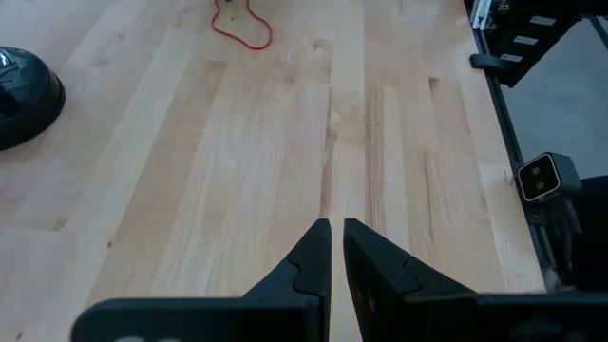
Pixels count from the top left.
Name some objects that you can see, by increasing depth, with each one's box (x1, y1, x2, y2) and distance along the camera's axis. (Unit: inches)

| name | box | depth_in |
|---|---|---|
| black round plastic base | [0, 50, 66, 151] | 12.3 |
| black square camera | [517, 152, 582, 202] | 12.4 |

